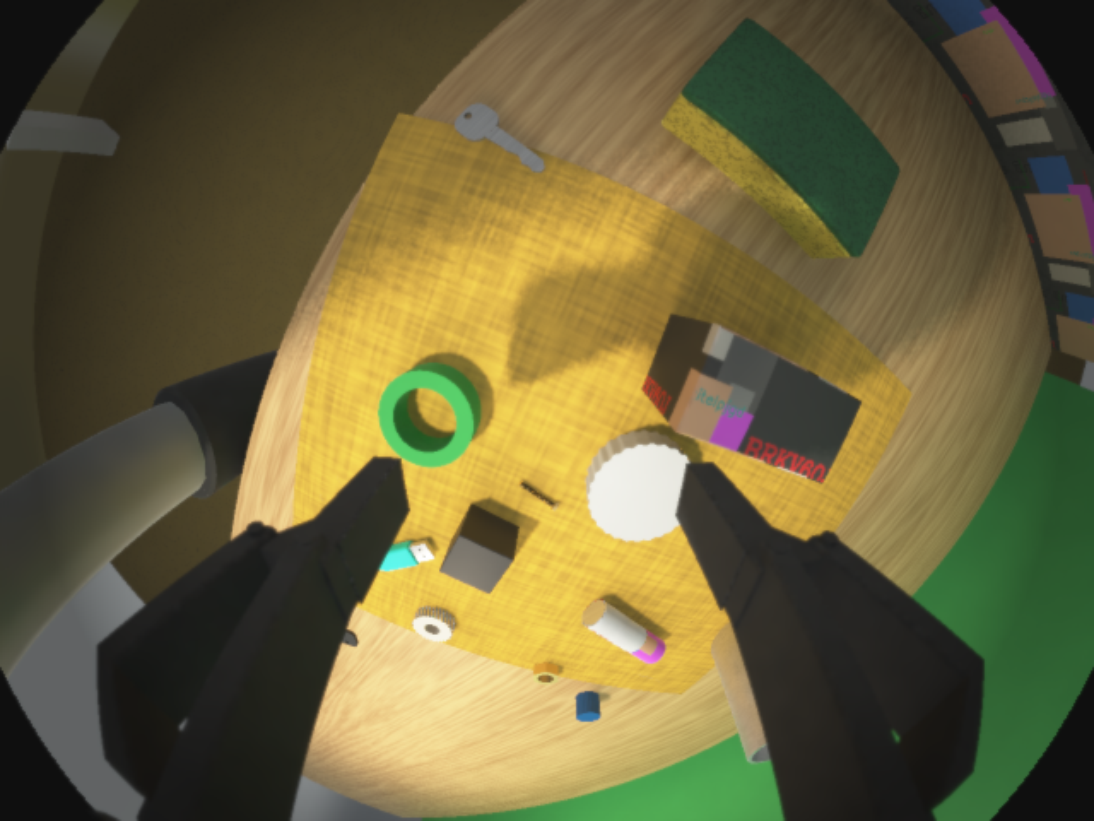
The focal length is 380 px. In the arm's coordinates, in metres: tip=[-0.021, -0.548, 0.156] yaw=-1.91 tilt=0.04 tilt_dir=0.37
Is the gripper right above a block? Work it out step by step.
Block: at (481, 549)
Where the gripper would land: (549, 407)
Offset right in the image ≈ -0.032 m
Offset up in the image ≈ -0.066 m
Image right, in the arm's axes = (cos(yaw), sin(yaw)) = (cos(-1.91), sin(-1.91)) = (-0.333, -0.943)
Image up, in the arm's axes = (-sin(yaw), cos(yaw)) = (0.943, -0.333)
Move = offset right · image right + offset up · image up = -0.032 · (-0.333, -0.943) + (-0.066) · (0.943, -0.333) = (-0.052, 0.052) m
New position = tip + move = (-0.021, -0.548) + (-0.052, 0.052) = (-0.073, -0.496) m
Distance to move = √((-0.052)² + 0.052²) = 0.074 m
Lined up (within 0.02 m)? 0.074 ≥ 0.02, so no
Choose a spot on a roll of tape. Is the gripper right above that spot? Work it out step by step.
Roll of tape: at (414, 438)
Where the gripper would land: (549, 407)
Offset right in the image ≈ -0.068 m
Offset up in the image ≈ -0.015 m
Image right, in the arm's axes = (cos(yaw), sin(yaw)) = (cos(-1.91), sin(-1.91)) = (-0.333, -0.943)
Image up, in the arm's axes = (-sin(yaw), cos(yaw)) = (0.943, -0.333)
Move = offset right · image right + offset up · image up = -0.068 · (-0.333, -0.943) + (-0.015) · (0.943, -0.333) = (0.008, 0.069) m
New position = tip + move = (-0.021, -0.548) + (0.008, 0.069) = (-0.013, -0.479) m
Distance to move = √(0.008² + 0.069²) = 0.069 m
Lined up (within 0.02 m)? 0.069 ≥ 0.02, so no
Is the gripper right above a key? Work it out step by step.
Key: at (491, 130)
Where the gripper would land: (549, 407)
Offset right in the image ≈ -0.030 m
Offset up in the image ≈ 0.136 m
Image right, in the arm's axes = (cos(yaw), sin(yaw)) = (cos(-1.91), sin(-1.91)) = (-0.333, -0.943)
Image up, in the arm's axes = (-sin(yaw), cos(yaw)) = (0.943, -0.333)
Move = offset right · image right + offset up · image up = -0.030 · (-0.333, -0.943) + 0.136 · (0.943, -0.333) = (0.138, -0.017) m
New position = tip + move = (-0.021, -0.548) + (0.138, -0.017) = (0.117, -0.565) m
Distance to move = √(0.138² + (-0.017)²) = 0.139 m
Lined up (within 0.02 m)? 0.139 ≥ 0.02, so no
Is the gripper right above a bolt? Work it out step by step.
Bolt: at (537, 495)
Where the gripper would land: (549, 407)
Offset right in the image ≈ -0.005 m
Offset up in the image ≈ -0.048 m
Image right, in the arm's axes = (cos(yaw), sin(yaw)) = (cos(-1.91), sin(-1.91)) = (-0.333, -0.943)
Image up, in the arm's axes = (-sin(yaw), cos(yaw)) = (0.943, -0.333)
Move = offset right · image right + offset up · image up = -0.005 · (-0.333, -0.943) + (-0.048) · (0.943, -0.333) = (-0.044, 0.021) m
New position = tip + move = (-0.021, -0.548) + (-0.044, 0.021) = (-0.065, -0.527) m
Distance to move = √((-0.044)² + 0.021²) = 0.049 m
Lined up (within 0.02 m)? 0.049 ≥ 0.02, so no
